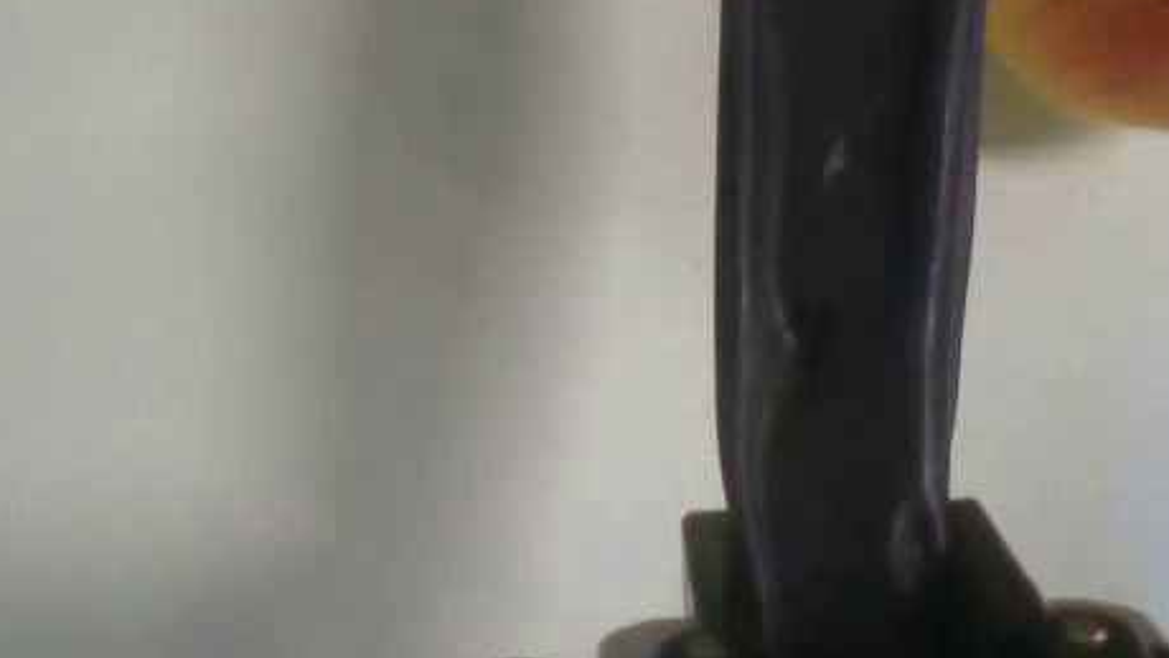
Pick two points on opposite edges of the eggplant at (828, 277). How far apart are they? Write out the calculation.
Real span ≈ 2.8 cm
Endpoints: (714, 273), (968, 284)
Span in the image = √((968 − 714)² + (284 − 273)²) = 254 px
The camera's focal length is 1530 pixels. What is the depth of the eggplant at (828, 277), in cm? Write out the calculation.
Distance from the camera = focal length × real span ÷ span in the image = 1530 × 2.8 ÷ 254 = 16.9 cm
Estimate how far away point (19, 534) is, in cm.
27.1
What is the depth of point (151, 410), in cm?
27.8
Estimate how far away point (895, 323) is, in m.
0.166
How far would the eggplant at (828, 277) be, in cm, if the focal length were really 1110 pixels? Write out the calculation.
Distance from the camera = focal length × real span ÷ span in the image = 1110 × 2.8 ÷ 254 = 12.2 cm
